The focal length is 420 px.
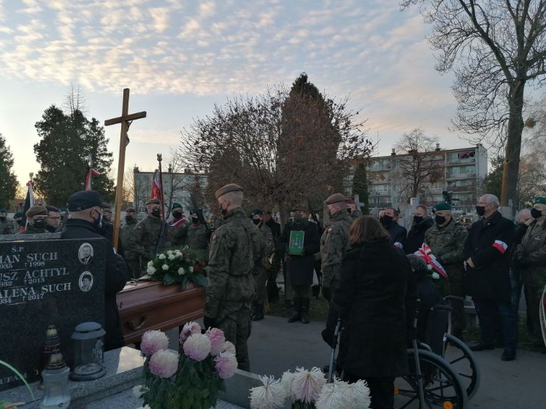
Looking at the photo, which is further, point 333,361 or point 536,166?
point 536,166

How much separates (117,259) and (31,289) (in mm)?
754

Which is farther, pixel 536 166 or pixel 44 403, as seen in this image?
pixel 536 166

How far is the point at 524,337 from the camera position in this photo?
6.25m

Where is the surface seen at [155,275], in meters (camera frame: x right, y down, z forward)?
(-1.36, 0.82, 4.85)

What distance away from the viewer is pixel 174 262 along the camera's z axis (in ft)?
15.8

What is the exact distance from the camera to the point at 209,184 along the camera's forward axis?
12.8m

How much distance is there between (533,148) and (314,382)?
4132 cm

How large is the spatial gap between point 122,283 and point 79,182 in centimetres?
3467

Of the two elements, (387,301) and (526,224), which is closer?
(387,301)

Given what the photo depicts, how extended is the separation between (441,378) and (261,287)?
404 cm

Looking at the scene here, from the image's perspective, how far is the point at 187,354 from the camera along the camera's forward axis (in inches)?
77.9

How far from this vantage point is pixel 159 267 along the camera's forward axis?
4.85 m

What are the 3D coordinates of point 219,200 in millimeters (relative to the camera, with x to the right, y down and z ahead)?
(-575, -47, 4506)

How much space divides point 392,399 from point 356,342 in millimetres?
575

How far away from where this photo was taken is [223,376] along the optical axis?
206cm

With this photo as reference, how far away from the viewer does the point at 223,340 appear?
213cm

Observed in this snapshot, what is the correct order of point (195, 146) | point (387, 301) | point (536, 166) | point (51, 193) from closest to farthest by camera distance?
1. point (387, 301)
2. point (195, 146)
3. point (51, 193)
4. point (536, 166)

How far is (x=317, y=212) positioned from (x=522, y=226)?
1556 cm

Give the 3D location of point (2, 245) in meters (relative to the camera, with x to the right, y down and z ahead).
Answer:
(-1.59, 0.24, 2.49)

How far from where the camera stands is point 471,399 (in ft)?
13.9

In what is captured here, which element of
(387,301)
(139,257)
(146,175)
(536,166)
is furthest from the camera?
(146,175)

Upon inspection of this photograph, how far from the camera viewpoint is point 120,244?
5.42 m
